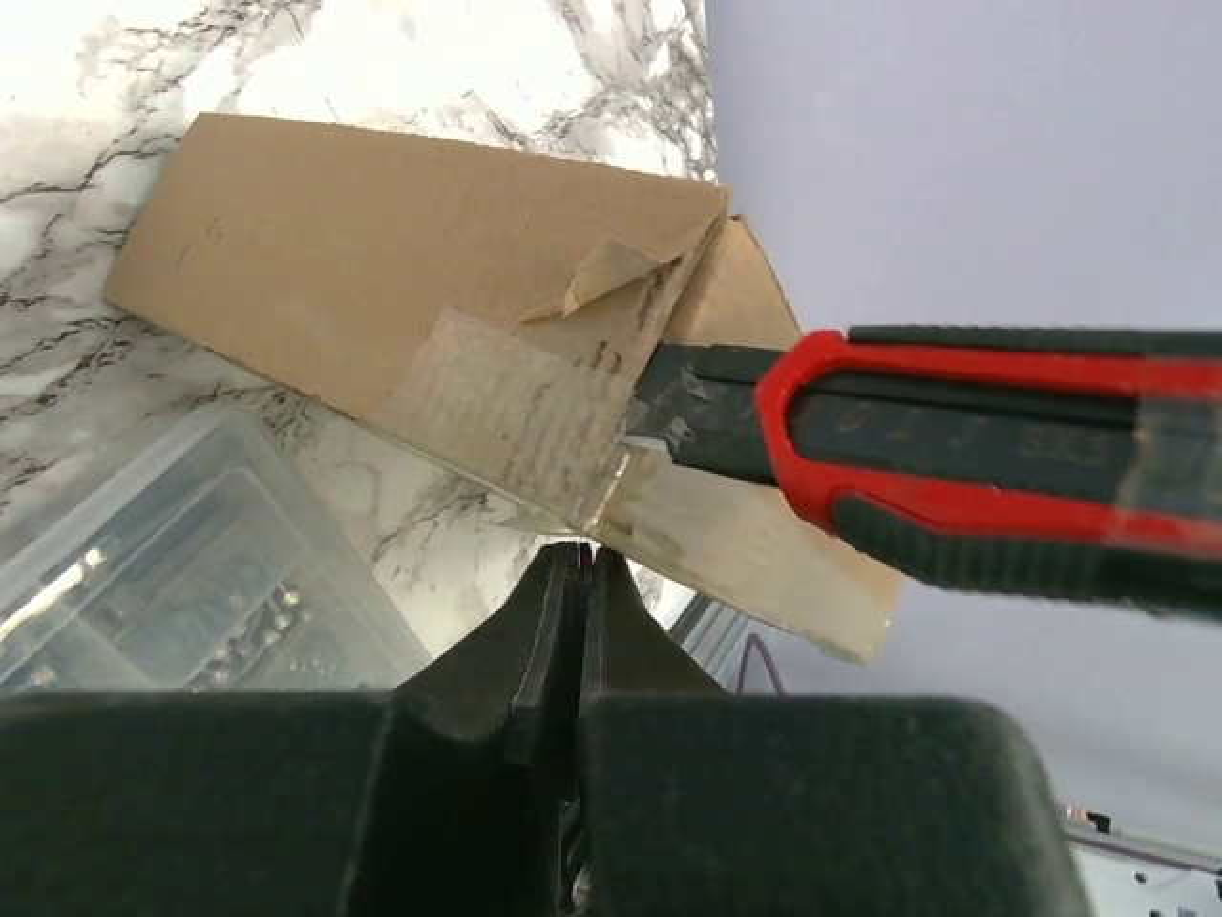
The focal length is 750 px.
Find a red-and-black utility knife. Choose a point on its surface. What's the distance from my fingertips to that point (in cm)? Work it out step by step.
Where the fingertips would meet: pixel (583, 563), depth: about 14.9 cm
Red-and-black utility knife: pixel (990, 459), depth: about 8.5 cm
Ahead = object depth - fingertip depth = 8.5 - 14.9 = -6.4 cm
Right of the fingertips: about 4.9 cm
Down from the fingertips: about -2.0 cm
Distance = sqrt(ahead^2 + right^2 + down^2) = sqrt((-6.4)^2 + 4.9^2 + (-2.0)^2) = 8.3 cm
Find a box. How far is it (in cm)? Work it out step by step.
Location: (472, 297)
Edges: (485, 482), (620, 170)
Size in pixels = sqrt((620 - 485)^2 + (482 - 170)^2) = 340 px
Actual size: about 6.0 cm
Distance = focal length * actual size / size in pixels = 750 * 6.0 / 340 = 13.2 cm
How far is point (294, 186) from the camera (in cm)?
17.9
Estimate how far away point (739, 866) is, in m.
0.029
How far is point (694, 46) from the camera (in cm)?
55.4
